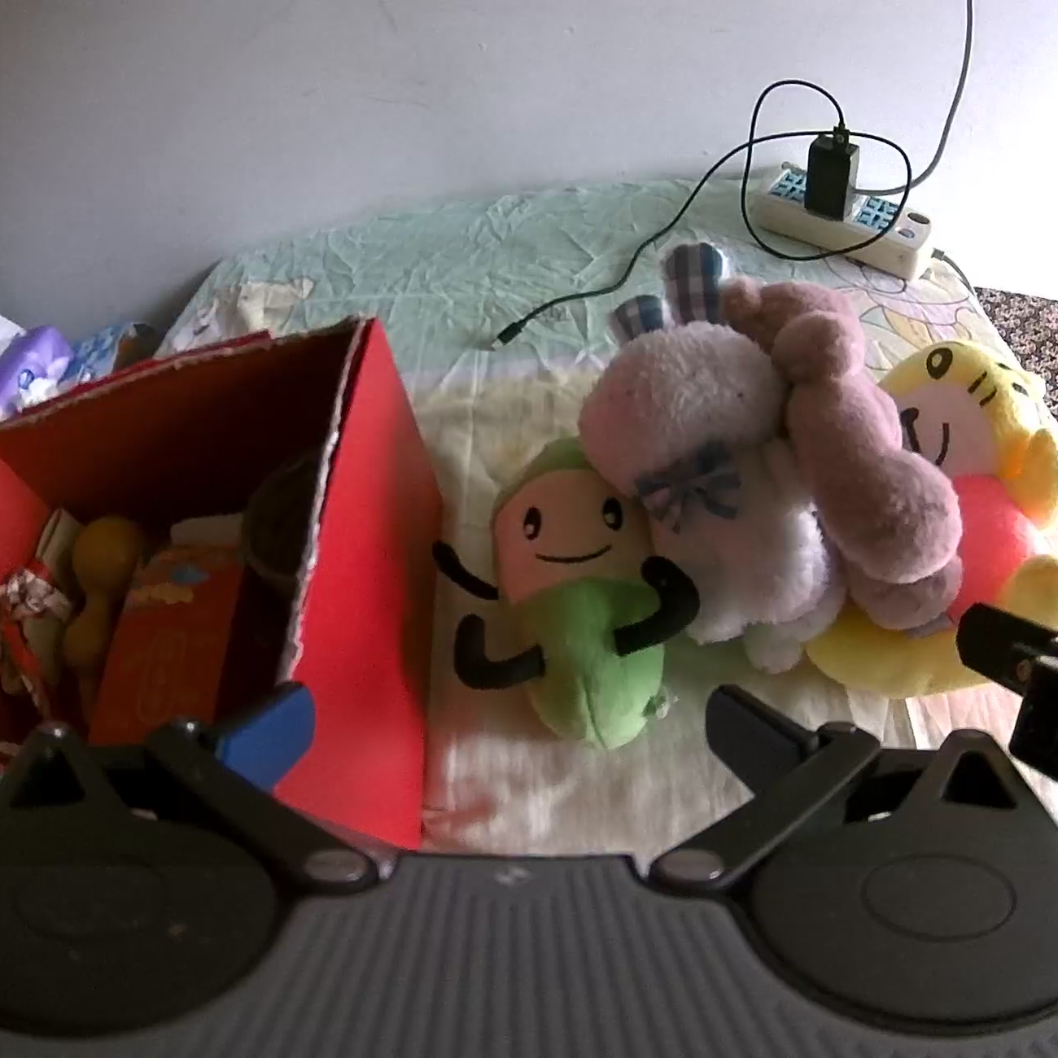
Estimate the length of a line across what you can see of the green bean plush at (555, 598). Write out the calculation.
True size ≈ 9.3 cm
Edge pixels: (491, 526), (655, 711)
Size in pixels = √((655 - 491)² + (711 - 526)²) = 247 px
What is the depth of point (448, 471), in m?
0.34
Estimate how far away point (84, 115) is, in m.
0.41
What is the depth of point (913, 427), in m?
0.21
